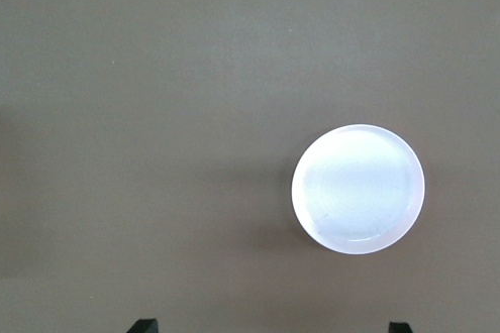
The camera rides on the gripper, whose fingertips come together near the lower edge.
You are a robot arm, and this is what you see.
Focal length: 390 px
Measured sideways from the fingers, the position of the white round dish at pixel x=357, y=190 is 4 in right.
